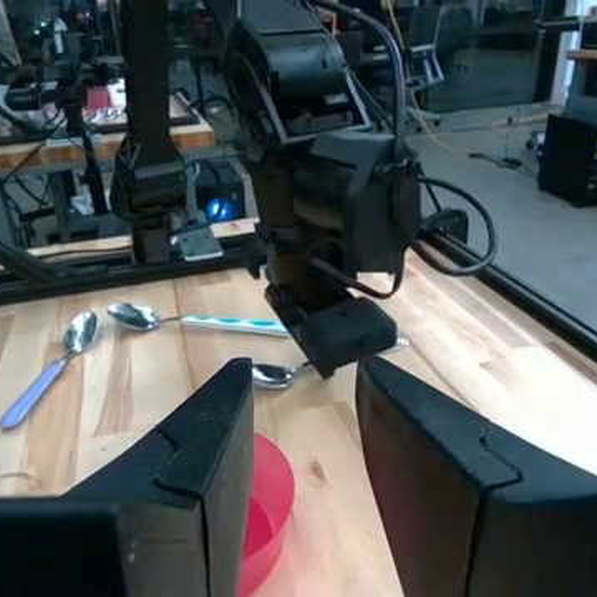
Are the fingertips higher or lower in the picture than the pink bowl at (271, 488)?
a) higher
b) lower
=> a
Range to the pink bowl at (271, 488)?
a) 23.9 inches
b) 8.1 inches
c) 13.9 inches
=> c
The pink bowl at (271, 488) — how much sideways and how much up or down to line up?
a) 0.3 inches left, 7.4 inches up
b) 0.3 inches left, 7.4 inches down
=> b
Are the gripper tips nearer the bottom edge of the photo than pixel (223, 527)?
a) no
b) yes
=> a
